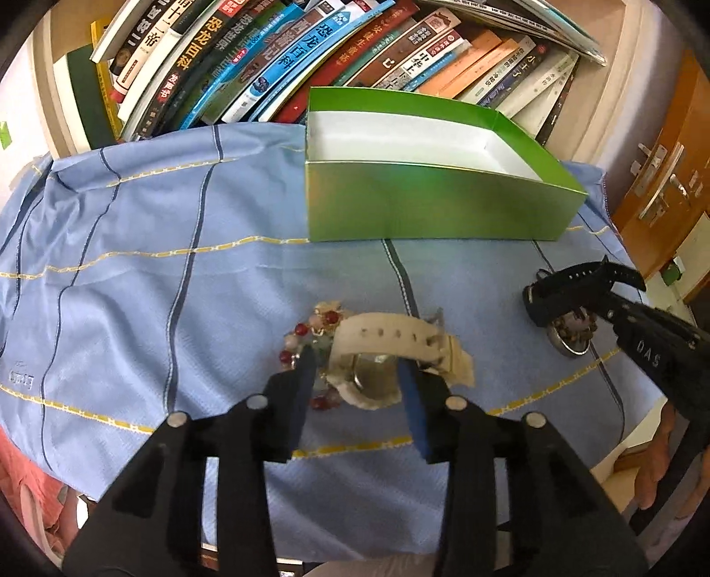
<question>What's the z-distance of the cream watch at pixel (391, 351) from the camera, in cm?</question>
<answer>10.1 cm</answer>
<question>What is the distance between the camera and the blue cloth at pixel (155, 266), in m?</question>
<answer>0.186 m</answer>
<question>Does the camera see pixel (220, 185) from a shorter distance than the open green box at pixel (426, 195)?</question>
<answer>no</answer>
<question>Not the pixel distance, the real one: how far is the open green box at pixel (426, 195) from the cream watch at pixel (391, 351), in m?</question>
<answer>0.128 m</answer>
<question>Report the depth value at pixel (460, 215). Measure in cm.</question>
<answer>20.4 cm</answer>
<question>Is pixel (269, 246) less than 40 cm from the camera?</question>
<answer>yes</answer>
